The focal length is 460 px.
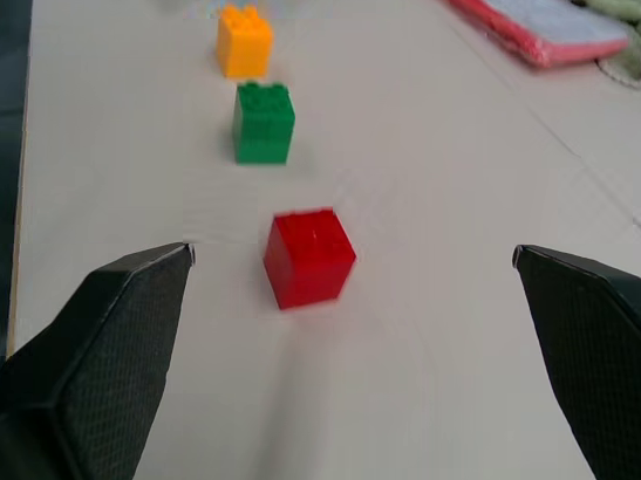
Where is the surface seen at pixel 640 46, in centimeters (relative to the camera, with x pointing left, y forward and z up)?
(-38.8, 54.2, 23.5)

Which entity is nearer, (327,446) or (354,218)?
(327,446)

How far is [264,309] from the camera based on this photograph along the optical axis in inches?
8.53

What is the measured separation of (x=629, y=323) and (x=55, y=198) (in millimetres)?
242

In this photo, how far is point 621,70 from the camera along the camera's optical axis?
0.512m

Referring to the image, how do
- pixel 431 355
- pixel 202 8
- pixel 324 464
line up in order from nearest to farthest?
pixel 324 464
pixel 431 355
pixel 202 8

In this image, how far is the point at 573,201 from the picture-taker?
32.9 centimetres

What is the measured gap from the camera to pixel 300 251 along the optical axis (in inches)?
7.67

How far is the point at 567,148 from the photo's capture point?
0.377 meters

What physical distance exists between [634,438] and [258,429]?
0.469 feet

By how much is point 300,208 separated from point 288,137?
0.042 m

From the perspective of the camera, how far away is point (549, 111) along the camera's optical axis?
409 mm

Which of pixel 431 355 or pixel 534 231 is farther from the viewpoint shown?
pixel 534 231

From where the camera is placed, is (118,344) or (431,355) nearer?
(118,344)

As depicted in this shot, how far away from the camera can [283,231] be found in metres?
0.200

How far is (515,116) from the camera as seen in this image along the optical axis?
1.279 feet

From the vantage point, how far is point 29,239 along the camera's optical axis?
0.210 meters

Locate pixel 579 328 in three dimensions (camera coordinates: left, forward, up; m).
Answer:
(-0.043, 0.076, -0.015)

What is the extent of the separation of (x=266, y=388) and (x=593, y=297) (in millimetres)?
146

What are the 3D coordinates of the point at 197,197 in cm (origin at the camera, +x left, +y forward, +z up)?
(6.6, 25.1, 2.3)

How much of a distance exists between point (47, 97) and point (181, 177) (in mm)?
100

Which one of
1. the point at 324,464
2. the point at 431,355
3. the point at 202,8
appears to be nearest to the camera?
the point at 324,464
